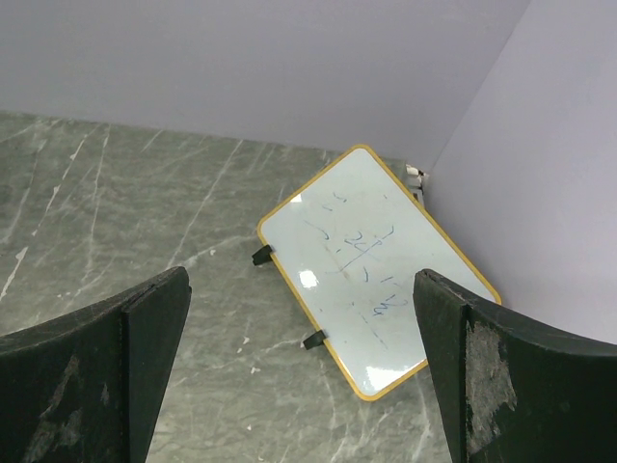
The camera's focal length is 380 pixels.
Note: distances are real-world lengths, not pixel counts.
As the crow flies, point (570, 172) to point (40, 54) is 29.8 in.
In camera coordinates, point (305, 220) has a depth of 22.0 in.
Out of point (570, 172) and point (443, 109), closest to the camera is point (570, 172).
From where the picture was taken, point (527, 185) is about 18.1 in away.
Measured from the camera, point (496, 210) is 20.5 in away.
The depth of point (223, 95) is 25.5 in.
From the lens, point (40, 54) is about 23.2 in away.
